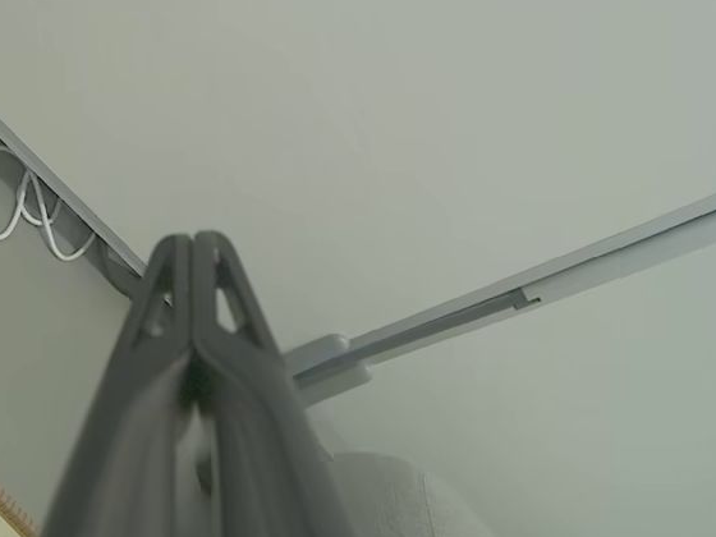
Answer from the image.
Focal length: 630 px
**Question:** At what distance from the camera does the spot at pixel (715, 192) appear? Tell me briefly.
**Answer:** About 0.861 metres.

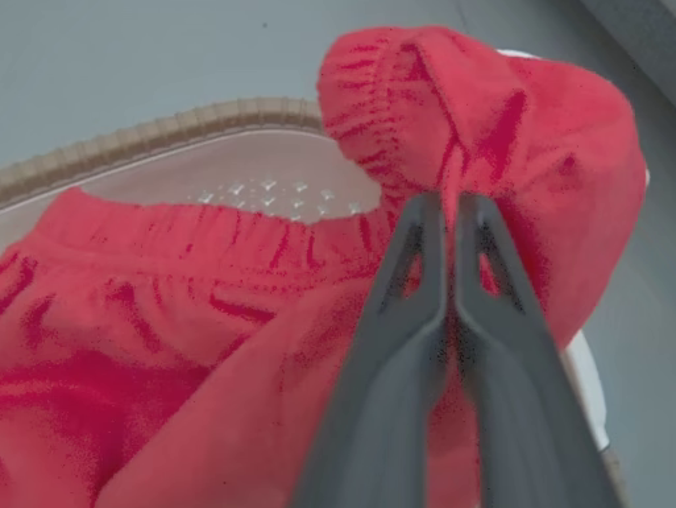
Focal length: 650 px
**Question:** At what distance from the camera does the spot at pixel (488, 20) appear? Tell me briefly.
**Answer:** About 0.452 metres.

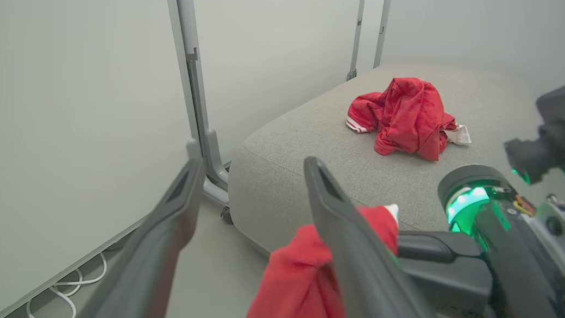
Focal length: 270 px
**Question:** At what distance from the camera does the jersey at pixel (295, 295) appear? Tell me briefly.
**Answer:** About 0.134 metres.

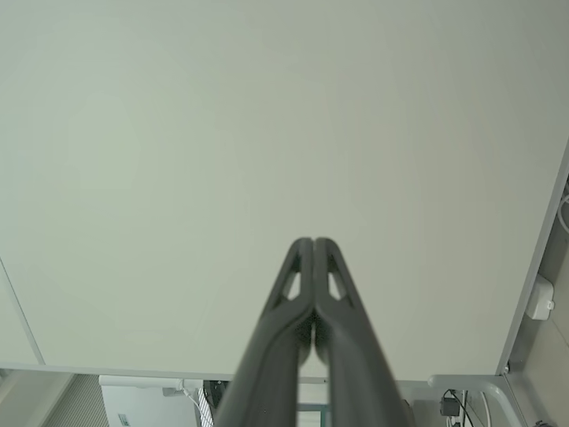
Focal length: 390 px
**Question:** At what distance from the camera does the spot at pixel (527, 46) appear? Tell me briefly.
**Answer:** About 0.596 metres.

